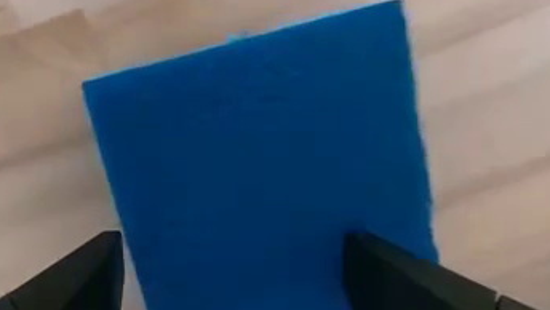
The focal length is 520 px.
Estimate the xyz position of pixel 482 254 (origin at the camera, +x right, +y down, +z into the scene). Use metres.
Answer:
(0.049, 0.024, 0.134)

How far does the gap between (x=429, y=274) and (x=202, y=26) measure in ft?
0.206

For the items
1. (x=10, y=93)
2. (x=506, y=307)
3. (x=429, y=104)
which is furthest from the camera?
(x=429, y=104)

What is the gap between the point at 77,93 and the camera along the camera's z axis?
0.333ft

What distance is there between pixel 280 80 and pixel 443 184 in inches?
2.01

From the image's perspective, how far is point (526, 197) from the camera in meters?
0.134

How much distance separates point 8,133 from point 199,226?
1.71 inches

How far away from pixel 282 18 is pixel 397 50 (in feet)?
0.078

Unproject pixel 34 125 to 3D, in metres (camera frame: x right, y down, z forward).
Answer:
(-0.049, -0.006, 0.100)

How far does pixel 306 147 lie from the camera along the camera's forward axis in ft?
0.341

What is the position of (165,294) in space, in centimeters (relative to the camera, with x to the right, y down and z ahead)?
(-2.2, 2.9, 10.3)

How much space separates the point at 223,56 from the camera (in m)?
0.097

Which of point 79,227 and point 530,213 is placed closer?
point 79,227

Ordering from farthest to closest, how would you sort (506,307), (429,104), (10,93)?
(429,104), (10,93), (506,307)

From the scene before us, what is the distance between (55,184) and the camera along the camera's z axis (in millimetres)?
104

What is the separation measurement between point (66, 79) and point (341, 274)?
70 millimetres

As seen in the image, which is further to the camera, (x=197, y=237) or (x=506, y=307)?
(x=197, y=237)

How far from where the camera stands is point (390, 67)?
105 mm

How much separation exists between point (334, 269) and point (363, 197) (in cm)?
1.6

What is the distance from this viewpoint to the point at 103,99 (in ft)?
0.304

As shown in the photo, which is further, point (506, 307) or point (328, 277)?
point (328, 277)

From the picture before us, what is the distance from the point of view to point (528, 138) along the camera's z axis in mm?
131

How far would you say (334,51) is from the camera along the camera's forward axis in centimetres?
10.2
